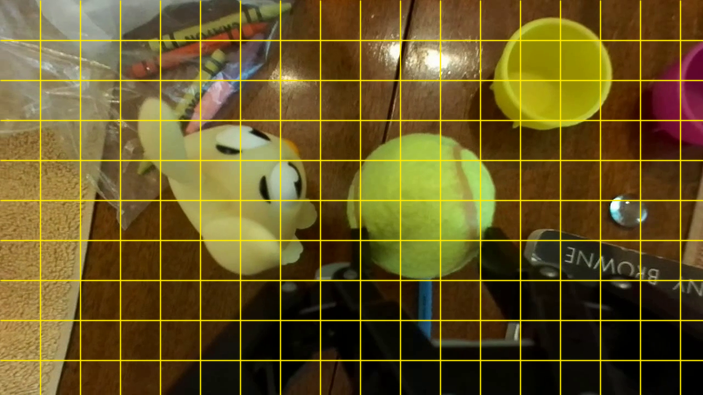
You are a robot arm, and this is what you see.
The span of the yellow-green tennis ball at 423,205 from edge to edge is 5.5 cm.
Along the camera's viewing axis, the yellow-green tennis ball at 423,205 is 14.6 cm out.
